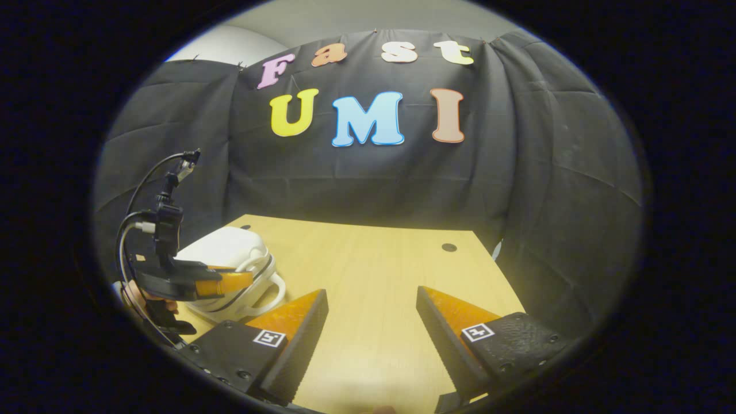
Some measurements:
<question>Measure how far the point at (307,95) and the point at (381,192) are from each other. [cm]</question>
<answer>approx. 73.4 cm</answer>
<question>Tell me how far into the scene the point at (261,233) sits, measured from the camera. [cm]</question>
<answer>approx. 67.2 cm</answer>
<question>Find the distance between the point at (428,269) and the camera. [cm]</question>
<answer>approx. 47.9 cm</answer>
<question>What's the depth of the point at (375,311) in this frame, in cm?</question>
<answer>approx. 34.3 cm</answer>
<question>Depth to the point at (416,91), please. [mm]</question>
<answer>approx. 655 mm</answer>
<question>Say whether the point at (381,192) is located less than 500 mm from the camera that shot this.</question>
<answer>no</answer>
